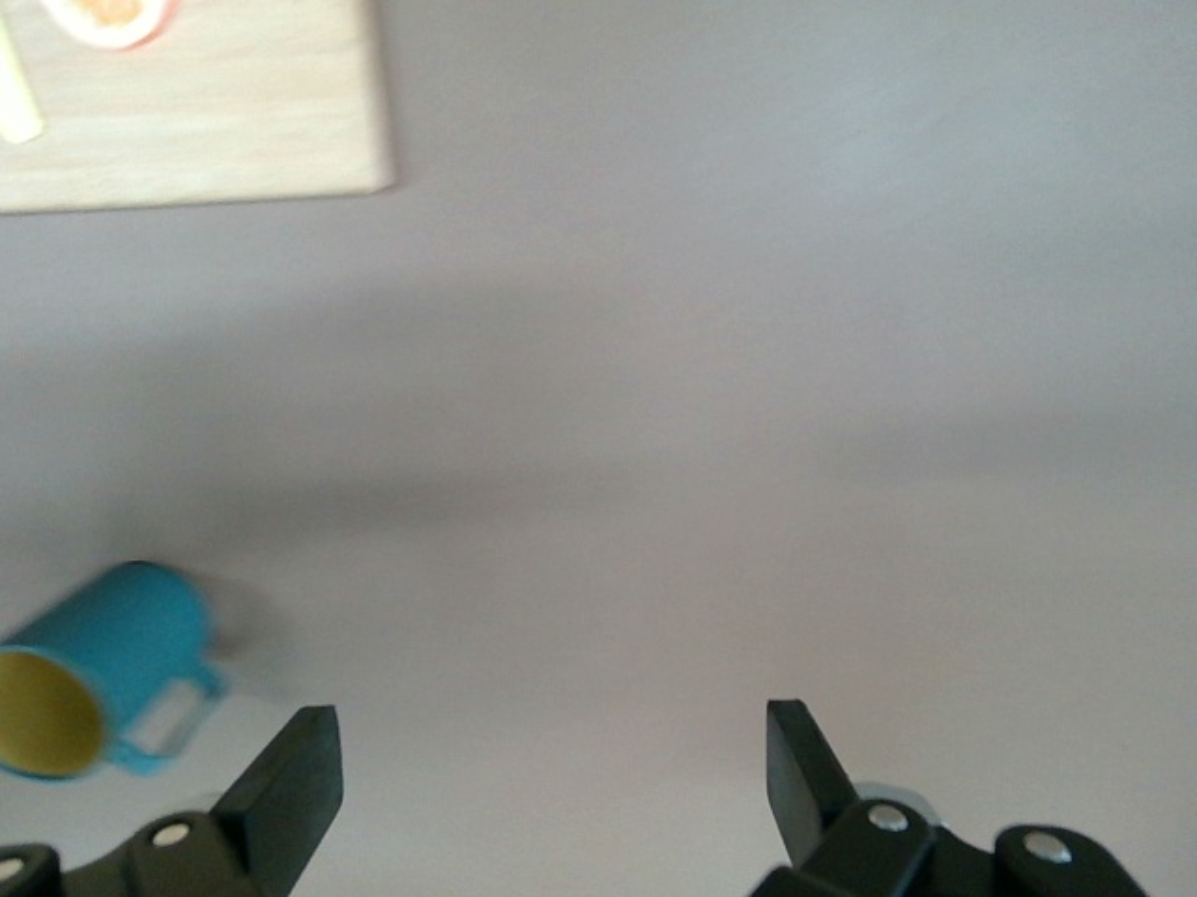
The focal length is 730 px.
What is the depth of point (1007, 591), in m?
0.430
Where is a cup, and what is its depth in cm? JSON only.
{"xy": [85, 668], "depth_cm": 35.2}
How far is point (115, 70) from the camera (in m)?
0.350
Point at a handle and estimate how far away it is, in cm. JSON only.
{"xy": [143, 761], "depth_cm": 40.0}
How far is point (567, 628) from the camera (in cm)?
44.5
